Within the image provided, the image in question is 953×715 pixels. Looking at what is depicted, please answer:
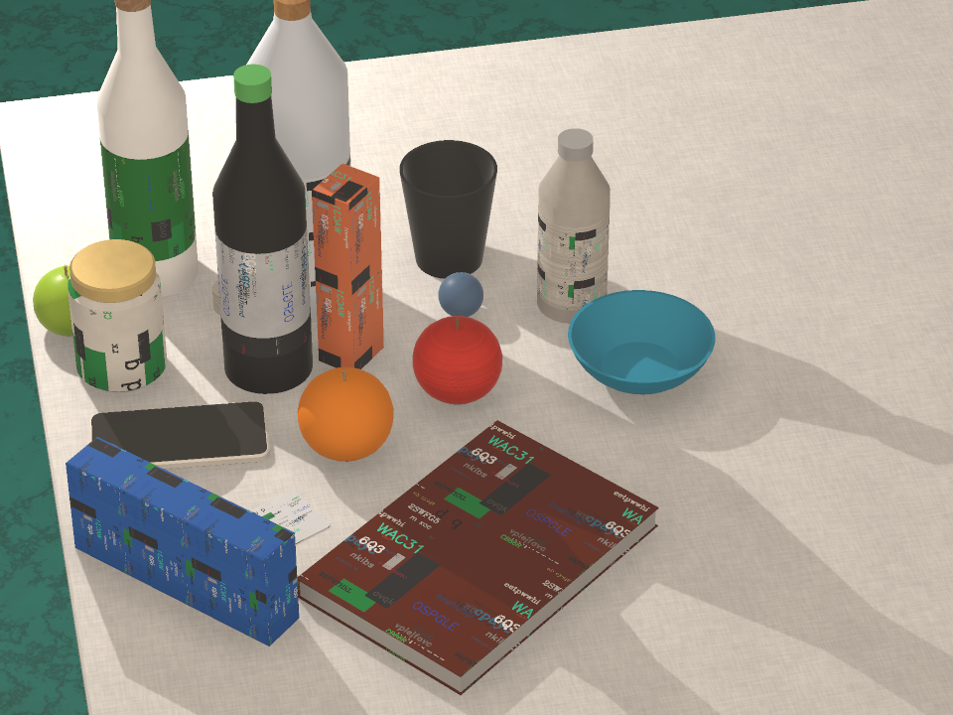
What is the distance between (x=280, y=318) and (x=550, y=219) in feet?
0.817

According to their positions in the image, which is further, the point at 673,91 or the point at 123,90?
the point at 673,91

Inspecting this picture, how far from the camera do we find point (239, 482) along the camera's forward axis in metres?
2.564

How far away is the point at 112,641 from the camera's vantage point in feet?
7.945

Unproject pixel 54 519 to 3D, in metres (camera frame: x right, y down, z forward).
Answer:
(-0.481, 0.185, 3.556)

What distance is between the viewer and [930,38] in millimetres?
3068

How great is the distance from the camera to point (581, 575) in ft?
8.053

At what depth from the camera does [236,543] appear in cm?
237.2

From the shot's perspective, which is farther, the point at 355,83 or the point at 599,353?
the point at 355,83

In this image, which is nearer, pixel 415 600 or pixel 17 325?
pixel 415 600

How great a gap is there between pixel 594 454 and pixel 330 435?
0.732 ft

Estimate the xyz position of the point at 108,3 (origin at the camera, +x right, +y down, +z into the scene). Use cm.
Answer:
(-51.7, -49.7, 438.4)

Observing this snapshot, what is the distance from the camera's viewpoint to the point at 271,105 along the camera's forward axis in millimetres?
2504

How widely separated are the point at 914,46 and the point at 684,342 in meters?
0.537

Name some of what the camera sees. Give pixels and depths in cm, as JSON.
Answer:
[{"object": "book", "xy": [477, 555], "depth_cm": 246.6}, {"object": "bowl", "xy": [641, 341], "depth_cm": 269.8}]

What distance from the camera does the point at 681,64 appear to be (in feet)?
9.955

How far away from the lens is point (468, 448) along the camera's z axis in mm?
2565

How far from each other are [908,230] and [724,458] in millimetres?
363
